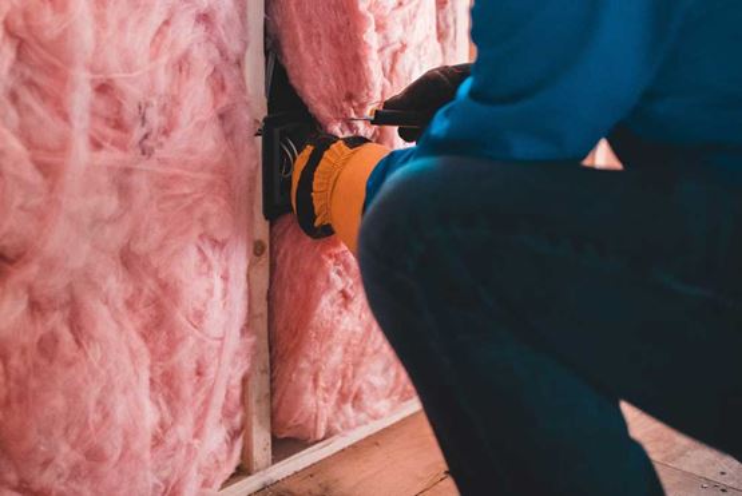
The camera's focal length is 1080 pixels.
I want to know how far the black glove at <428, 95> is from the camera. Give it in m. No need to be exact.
It's 1.23 m away.
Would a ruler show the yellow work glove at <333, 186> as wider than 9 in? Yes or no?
No.
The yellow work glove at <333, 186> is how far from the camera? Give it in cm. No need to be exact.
Looks like 125 cm.
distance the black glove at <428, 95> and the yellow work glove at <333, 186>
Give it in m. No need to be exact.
They're about 0.15 m apart.
